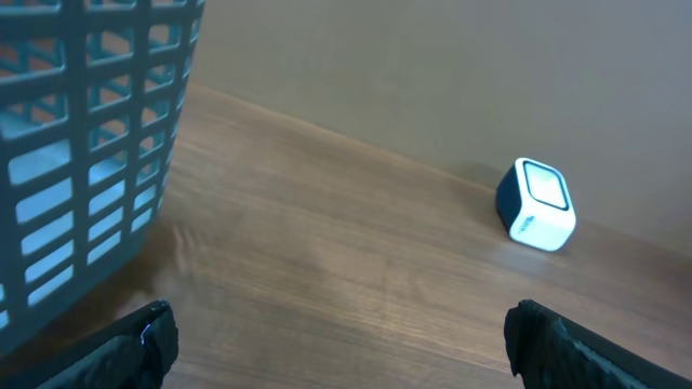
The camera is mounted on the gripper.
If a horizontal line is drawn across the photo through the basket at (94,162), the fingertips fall below it.
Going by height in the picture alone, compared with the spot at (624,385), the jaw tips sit higher.
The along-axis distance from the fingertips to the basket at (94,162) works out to 9.2 centimetres.
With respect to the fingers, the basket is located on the left.
